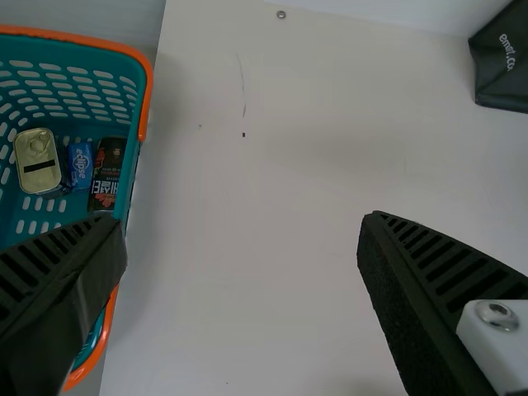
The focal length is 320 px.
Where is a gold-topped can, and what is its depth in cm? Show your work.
Position in the image: (36, 161)
Endpoints: (17, 165), (58, 158)
Apparent size = sqrt((58 - 17)**2 + (165 - 158)**2) = 42 px
Real size ~ 5.7 cm
Depth = focal length * real size / apparent size = 320 * 5.7 / 42 = 43.4 cm
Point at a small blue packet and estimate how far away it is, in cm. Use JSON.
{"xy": [81, 164], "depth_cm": 50.1}
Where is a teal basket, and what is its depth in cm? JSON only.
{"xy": [124, 70], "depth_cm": 40.5}
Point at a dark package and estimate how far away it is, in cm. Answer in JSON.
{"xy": [108, 173], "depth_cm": 46.1}
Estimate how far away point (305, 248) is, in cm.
40.3
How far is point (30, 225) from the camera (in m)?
0.491
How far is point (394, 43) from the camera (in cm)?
50.8
